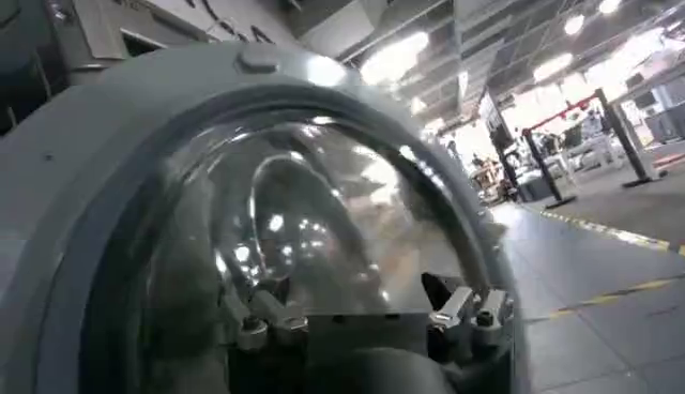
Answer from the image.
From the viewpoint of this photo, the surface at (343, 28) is 18 feet away.
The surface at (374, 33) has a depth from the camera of 21 feet.
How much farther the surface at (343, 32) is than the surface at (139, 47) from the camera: 17 feet.
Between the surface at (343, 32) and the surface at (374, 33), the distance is 3 feet.
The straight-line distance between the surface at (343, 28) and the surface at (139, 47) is 19 feet.
